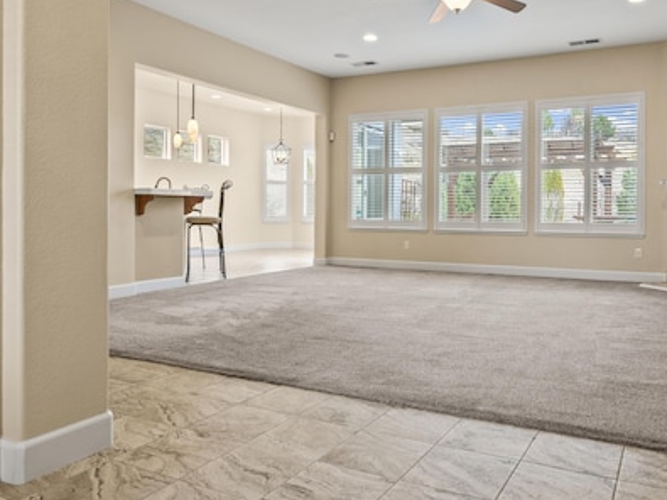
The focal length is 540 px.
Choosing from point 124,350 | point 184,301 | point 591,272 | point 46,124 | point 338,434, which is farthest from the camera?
point 591,272

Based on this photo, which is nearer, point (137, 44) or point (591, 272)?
point (137, 44)

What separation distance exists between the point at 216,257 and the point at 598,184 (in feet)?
22.1

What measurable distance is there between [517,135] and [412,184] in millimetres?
1645

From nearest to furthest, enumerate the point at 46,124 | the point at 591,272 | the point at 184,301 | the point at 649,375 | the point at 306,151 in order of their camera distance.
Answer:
the point at 46,124, the point at 649,375, the point at 184,301, the point at 591,272, the point at 306,151

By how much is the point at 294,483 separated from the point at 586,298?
4238mm

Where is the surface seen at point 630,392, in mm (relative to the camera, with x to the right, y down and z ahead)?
(1386, 665, 2418)

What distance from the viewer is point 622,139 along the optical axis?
623 centimetres

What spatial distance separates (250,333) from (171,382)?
3.28ft

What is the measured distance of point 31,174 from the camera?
179 centimetres

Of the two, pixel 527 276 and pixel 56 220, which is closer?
pixel 56 220

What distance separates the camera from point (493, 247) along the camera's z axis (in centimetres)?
714

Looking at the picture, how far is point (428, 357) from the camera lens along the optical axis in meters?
3.12

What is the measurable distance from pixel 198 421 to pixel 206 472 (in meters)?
0.47

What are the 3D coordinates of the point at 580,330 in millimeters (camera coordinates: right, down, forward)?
(1757, 570, 3712)

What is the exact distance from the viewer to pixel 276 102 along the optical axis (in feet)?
23.9

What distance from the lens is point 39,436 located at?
6.12ft

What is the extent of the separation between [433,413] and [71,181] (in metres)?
1.64

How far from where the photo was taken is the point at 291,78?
7.46 meters

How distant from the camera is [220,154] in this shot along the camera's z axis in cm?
1094

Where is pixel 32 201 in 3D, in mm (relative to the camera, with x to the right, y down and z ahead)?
(-919, -154, 1795)

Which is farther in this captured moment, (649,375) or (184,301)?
(184,301)

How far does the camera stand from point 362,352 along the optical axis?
326 centimetres
